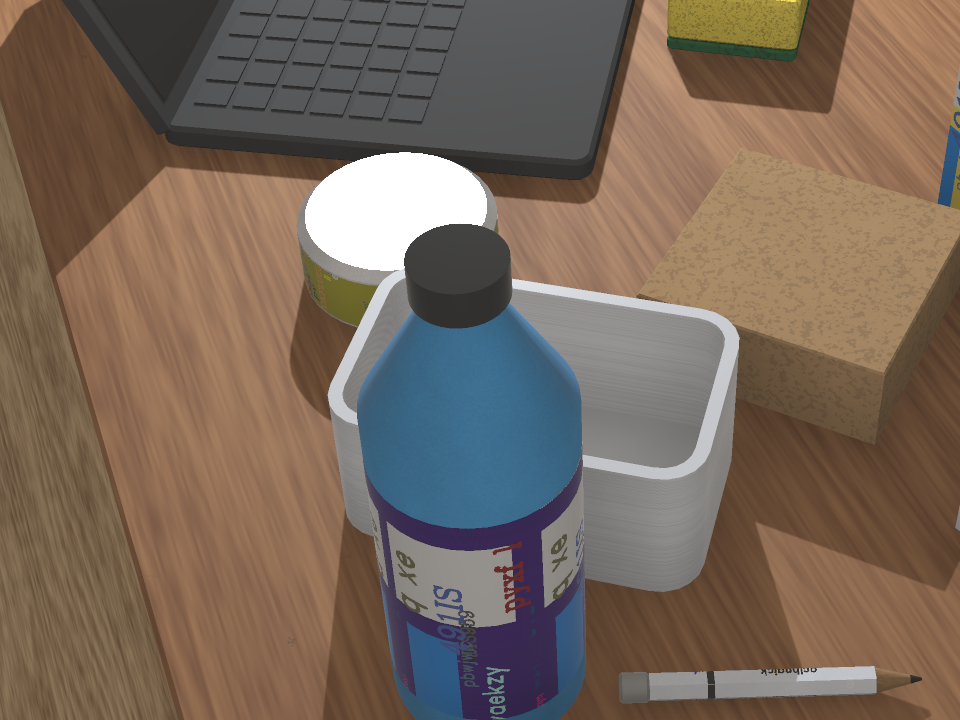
Q1. depth from camera for the box at column 816, row 286
(in centimetres) Digits only.
A1. 72.1

Q2. Need the closer of the pencil at column 758, row 683 and pixel column 307, row 38 to the camera.
A2. pencil at column 758, row 683

Q3. What's the camera depth reading for the can at column 380, row 223 in centimetres? Digits only.
A3. 76.9

